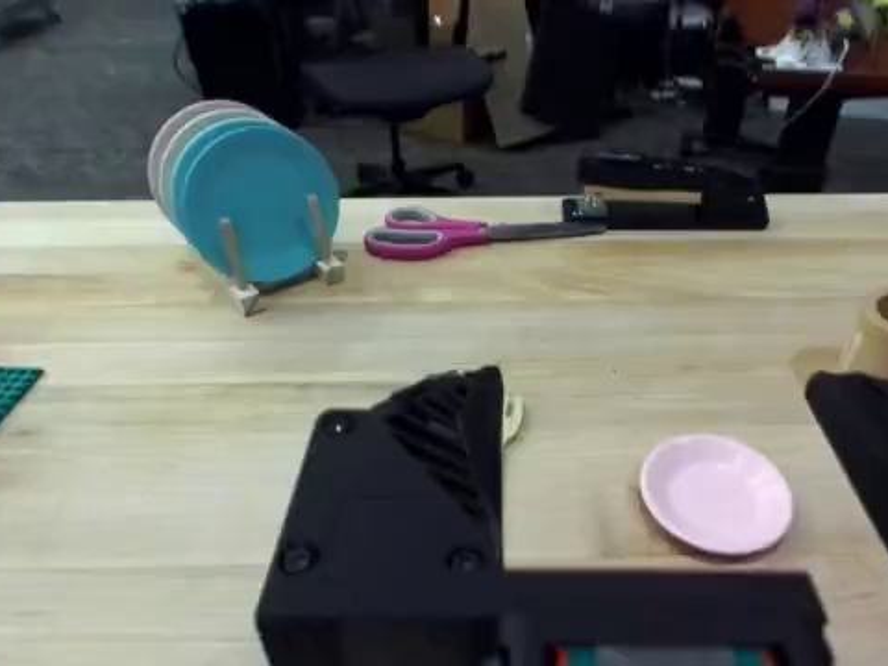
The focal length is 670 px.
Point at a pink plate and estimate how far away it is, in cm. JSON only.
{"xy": [718, 500], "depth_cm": 36.2}
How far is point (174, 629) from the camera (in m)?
0.310
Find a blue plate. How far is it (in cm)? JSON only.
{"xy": [248, 176], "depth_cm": 48.0}
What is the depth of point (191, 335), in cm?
48.2
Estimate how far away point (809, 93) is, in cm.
133.4
